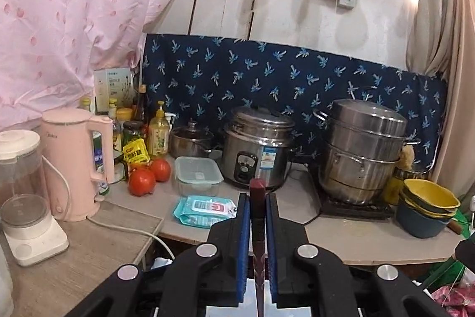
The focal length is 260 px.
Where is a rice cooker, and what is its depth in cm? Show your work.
Pixel: (259, 152)
Endpoints: (224, 144), (290, 153)
Size in the image = sqrt((290 - 224)**2 + (153 - 144)**2) = 67 px
Actual size ~ 23.0 cm
Depth = focal length * actual size / size in the image = 260 * 23.0 / 67 = 89.3 cm
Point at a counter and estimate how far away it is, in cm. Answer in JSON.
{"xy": [361, 232], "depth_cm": 72.3}
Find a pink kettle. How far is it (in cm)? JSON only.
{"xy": [74, 162], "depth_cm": 45.2}
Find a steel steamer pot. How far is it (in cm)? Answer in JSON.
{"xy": [361, 150], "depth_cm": 74.3}
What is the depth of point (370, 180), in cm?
75.8
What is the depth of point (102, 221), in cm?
50.6
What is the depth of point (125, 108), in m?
0.983
